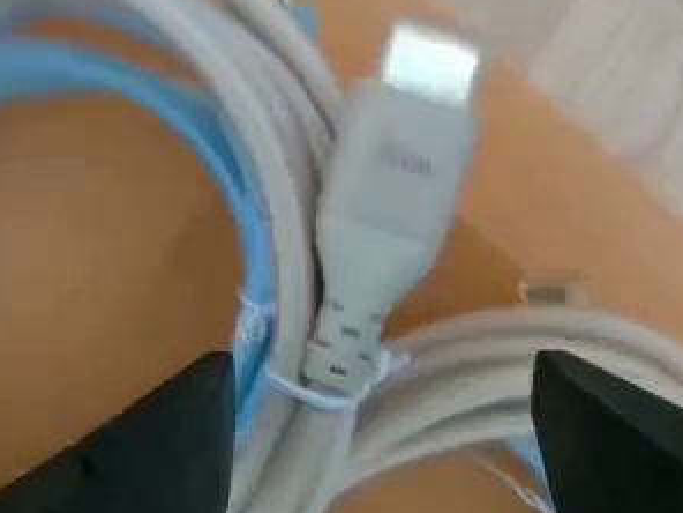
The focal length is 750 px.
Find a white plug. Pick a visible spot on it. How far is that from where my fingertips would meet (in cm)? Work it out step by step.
Where the fingertips would meet: pixel (382, 376), depth ≈ 11.0 cm
White plug: pixel (407, 132), depth ≈ 11.0 cm
Forward = object depth - fingertip depth = 11.0 - 11.0 = 0.0 cm
Right of the fingertips ≈ 0.4 cm
Down from the fingertips ≈ -3.6 cm
Distance = √(forward² + right² + down²) = √(0.0² + 0.4² + (-3.6)²) = 3.6 cm
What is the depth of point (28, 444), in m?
0.18
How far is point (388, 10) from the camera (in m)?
0.19
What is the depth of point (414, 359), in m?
0.14
